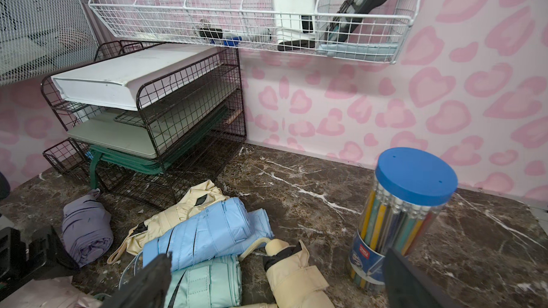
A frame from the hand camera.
I'm trying to aim at the storage box at [106, 83] — tell me the sideways and up/down shift. Use a full sentence.
For a straight-on approach to the storage box at [106, 83], shift the end effector 0.26 m left and 0.03 m up.
Tell me the gap between the fingertips and the blue lid at [416, 176]. Use a full sentence.
The gap between the jaw tips and the blue lid at [416, 176] is about 0.18 m.
Is the storage box at [106, 83] beyond where the jaws end up after a 0.49 m advance along their pointing direction? True or false?
False.
